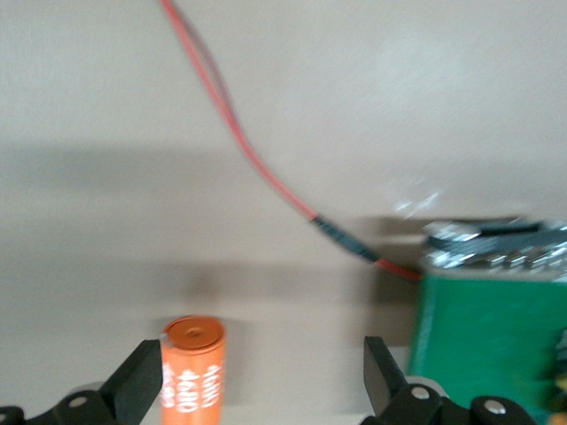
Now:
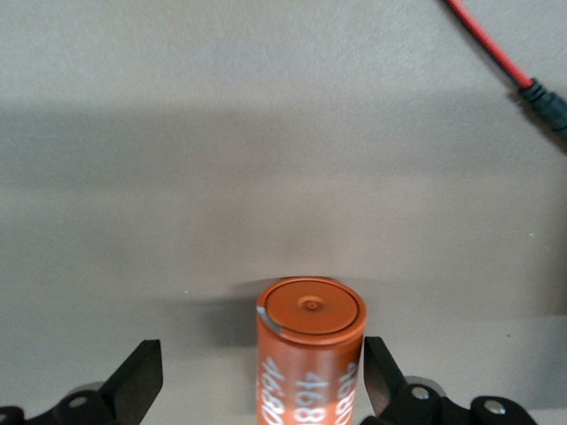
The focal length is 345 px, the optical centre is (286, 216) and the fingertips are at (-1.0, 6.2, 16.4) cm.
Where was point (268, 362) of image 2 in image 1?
[166, 364]
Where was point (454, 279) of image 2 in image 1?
[290, 321]
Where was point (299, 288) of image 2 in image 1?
[191, 323]
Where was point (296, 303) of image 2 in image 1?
[185, 331]
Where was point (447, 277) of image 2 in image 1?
[286, 320]
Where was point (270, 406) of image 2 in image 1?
[167, 392]
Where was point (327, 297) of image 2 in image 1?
[205, 328]
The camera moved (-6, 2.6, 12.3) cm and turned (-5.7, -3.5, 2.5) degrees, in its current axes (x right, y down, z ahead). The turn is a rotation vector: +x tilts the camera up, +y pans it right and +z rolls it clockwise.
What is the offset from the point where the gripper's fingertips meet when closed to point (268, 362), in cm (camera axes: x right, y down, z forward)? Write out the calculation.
Match in image 1: (166, 364)
Lens distortion: small
Without the rotation = (166, 364) rotated by (5.7, 3.5, -2.5) degrees = (198, 327)
Shift in x = 198 − 268 = -70 px
Pixels from centre = 198 − 286 = -88 px
Depth = (focal length × move right − pixels from centre × move ahead) / shift = (345 × (-6) − (-88) × 12.3) / (-70) = (-2070 − (-1082.4)) / (-70) = -987.6 / (-70) = 14.1 cm
Right of the camera = (x − centre x) × depth / focal length = (268 − 286) × 14.1 / 345 = -0.7 cm
Down from the camera = (y − centre y) × depth / focal length = (362 − 216) × 14.1 / 345 = 6.0 cm
From the fingertips = (right, down, depth) − fingertips = (-0.7, 6.0, 14.1) − (-1.0, 6.2, 16.4) = (0.3, -0.2, -2.3) cm
Would closing now pinch that exact spot? yes
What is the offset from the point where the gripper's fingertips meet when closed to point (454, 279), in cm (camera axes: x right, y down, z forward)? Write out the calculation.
Match in image 1: (290, 321)
Lens distortion: small
Without the rotation = (290, 321) rotated by (5.7, 3.5, -2.5) degrees = (315, 284)
Shift in x = 315 − 454 = -139 px
Pixels from centre = 315 − 286 = 29 px
Depth = (focal length × move right − pixels from centre × move ahead) / shift = (345 × (-6) − 29 × 12.3) / (-139) = (-2070 − 356.7) / (-139) = -2426.7 / (-139) = 17.5 cm
Right of the camera = (x − centre x) × depth / focal length = (454 − 286) × 17.5 / 345 = 8.5 cm
Down from the camera = (y − centre y) × depth / focal length = (279 − 216) × 17.5 / 345 = 3.2 cm
From the fingertips = (right, down, depth) − fingertips = (8.5, 3.2, 17.5) − (-1.0, 6.2, 16.4) = (9.5, -3.0, 1.1) cm
Would closing now pinch that exact spot? no
